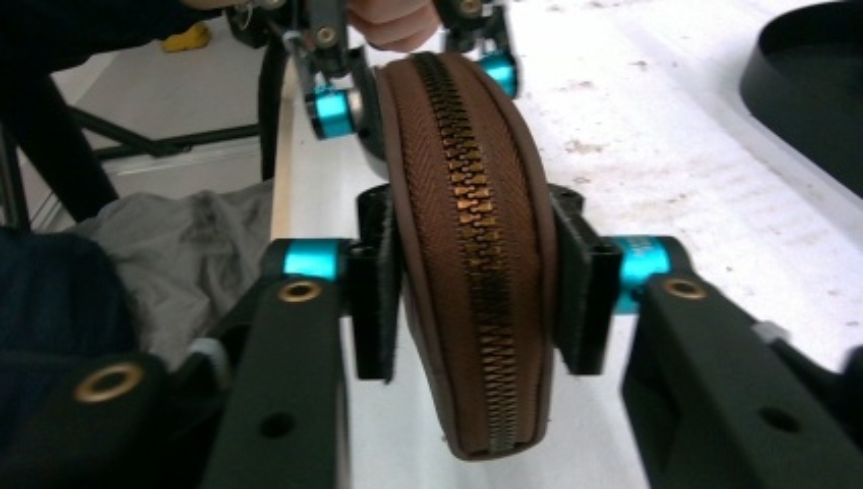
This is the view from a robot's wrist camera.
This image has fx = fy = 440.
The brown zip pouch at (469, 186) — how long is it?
Around 9.5 cm

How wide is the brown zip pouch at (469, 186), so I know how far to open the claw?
Around 2.9 cm

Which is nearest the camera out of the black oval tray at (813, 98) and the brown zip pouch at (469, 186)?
The brown zip pouch

